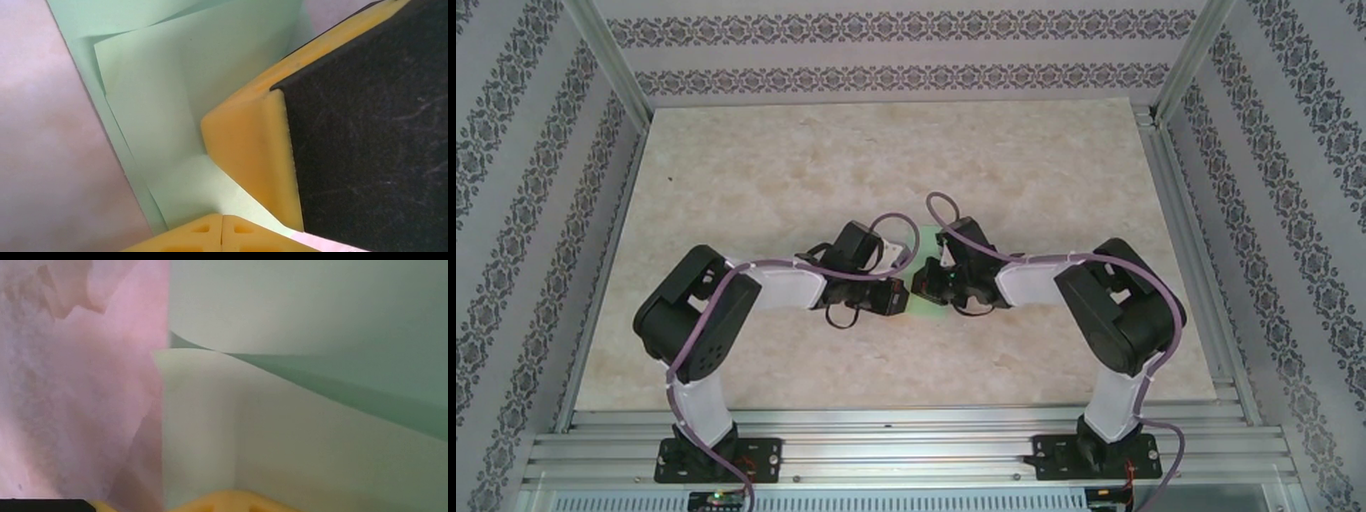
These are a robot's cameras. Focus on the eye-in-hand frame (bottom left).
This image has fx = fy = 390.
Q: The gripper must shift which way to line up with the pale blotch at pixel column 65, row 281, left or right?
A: In the photo, the pale blotch at pixel column 65, row 281 is found to the left of the gripper.
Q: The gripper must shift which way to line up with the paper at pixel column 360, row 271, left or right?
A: In the photo, the paper at pixel column 360, row 271 is found to the right of the gripper.
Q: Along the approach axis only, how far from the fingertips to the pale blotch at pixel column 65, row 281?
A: In the pointing direction, the distance still to close between the jaws and the pale blotch at pixel column 65, row 281 is 6.2 cm.
